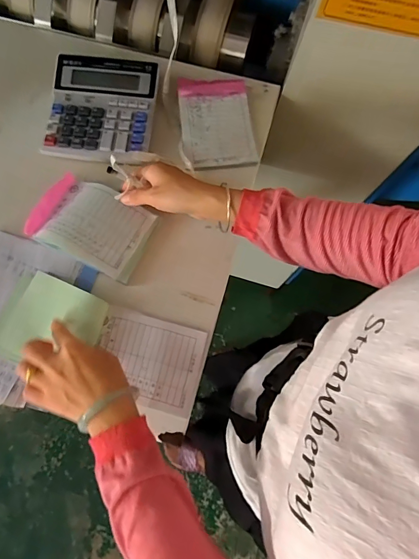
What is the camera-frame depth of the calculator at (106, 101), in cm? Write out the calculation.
Edge pixels: (51, 107), (154, 107)
True size parallel to the image plane ≈ 15.2 cm
Apparent size = 154 - 51 = 103 px
Focal length ≈ 370 px
Distance = focal length · true size / apparent size = 370 · 15.2 / 103 = 54.6 cm
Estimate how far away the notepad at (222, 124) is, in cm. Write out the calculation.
Edge pixels: (217, 80), (217, 169)
True size parallel to the image plane ≈ 13.4 cm
Apparent size = 169 - 80 = 89 px
Distance = focal length · true size / apparent size = 370 · 13.4 / 89 = 55.7 cm
